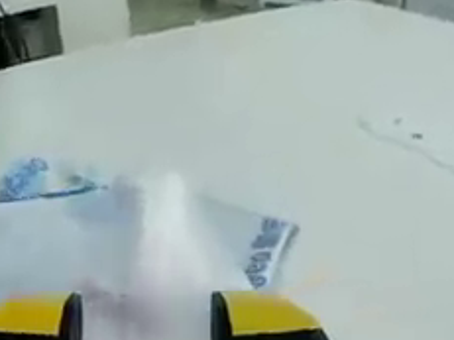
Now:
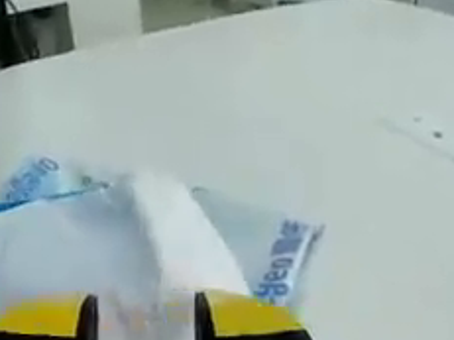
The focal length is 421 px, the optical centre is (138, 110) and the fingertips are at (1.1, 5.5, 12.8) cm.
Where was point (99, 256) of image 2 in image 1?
[87, 254]
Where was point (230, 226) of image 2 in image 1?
[219, 224]
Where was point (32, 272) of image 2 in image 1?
[20, 269]
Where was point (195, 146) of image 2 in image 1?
[181, 147]
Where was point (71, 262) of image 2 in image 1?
[60, 260]
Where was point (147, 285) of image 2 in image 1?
[135, 282]
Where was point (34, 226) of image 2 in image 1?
[25, 225]
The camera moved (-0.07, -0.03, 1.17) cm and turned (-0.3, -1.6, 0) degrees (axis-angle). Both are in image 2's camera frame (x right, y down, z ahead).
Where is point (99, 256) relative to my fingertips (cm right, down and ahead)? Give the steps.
Same point in image 1: (87, 254)
Lens distortion: small
Corrected for the turn = (87, 254) rotated by (0.3, 1.6, 0) degrees = (99, 251)
Shift in y = 251 − 256 = -5 px, too small to triangulate
Estimated depth ≈ 13.8 cm
Right of the camera ≈ -1.4 cm
Down from the camera ≈ 5.0 cm
From the fingertips = (right, down, depth) − fingertips = (-1.4, 5.0, 13.8) − (1.1, 5.5, 12.8) = (-2.5, -0.5, 1.0) cm
Between the fingers? maybe
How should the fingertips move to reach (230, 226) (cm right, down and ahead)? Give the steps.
Same point in image 1: (219, 224)
Lens distortion: small
Corrected for the turn = (219, 224) rotated by (0.3, 1.6, 0) degrees = (231, 222)
Shift in y = 222 − 226 = -4 px, too small to triangulate
Estimated depth ≈ 23.7 cm
Right of the camera ≈ 5.4 cm
Down from the camera ≈ 6.9 cm
From the fingertips = (right, down, depth) − fingertips = (5.4, 6.9, 23.7) − (1.1, 5.5, 12.8) = (4.3, 1.4, 10.9) cm
Between the fingers? no
